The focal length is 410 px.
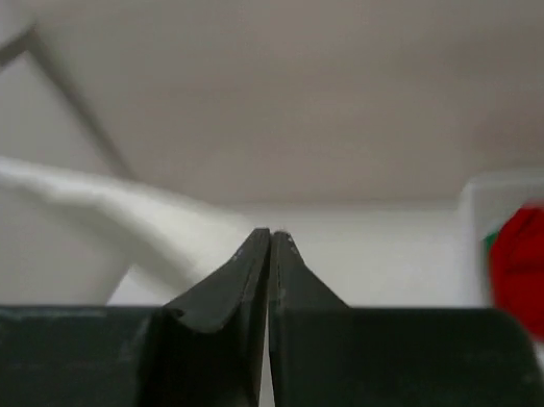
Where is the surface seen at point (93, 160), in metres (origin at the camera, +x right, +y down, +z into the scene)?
(-0.418, -0.100, 0.965)

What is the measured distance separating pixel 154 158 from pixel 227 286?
94.2 cm

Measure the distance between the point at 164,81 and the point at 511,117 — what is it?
652 mm

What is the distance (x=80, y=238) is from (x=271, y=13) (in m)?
0.646

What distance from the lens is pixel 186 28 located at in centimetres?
73.0

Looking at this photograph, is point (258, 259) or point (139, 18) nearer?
point (258, 259)

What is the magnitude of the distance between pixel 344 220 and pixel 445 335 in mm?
904

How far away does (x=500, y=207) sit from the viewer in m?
0.742

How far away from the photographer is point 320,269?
0.852 m

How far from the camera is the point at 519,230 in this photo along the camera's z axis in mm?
675

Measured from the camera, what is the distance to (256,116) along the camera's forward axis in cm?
82.2

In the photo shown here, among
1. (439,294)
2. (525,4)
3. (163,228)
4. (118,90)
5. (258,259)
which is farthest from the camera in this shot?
(118,90)

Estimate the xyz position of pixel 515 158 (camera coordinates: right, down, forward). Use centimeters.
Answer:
(45.0, -8.3, 73.2)

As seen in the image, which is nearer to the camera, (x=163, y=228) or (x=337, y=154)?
(x=163, y=228)

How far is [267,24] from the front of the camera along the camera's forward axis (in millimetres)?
685

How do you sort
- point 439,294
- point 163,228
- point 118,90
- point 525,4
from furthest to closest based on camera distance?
point 118,90 → point 439,294 → point 525,4 → point 163,228

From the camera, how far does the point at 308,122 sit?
799 mm

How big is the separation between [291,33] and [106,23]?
355mm

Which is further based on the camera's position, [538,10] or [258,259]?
[538,10]

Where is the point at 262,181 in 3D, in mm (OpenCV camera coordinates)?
(-22, -51, 945)

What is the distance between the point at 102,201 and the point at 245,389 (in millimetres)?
98

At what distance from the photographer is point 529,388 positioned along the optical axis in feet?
0.100

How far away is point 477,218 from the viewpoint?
2.437ft
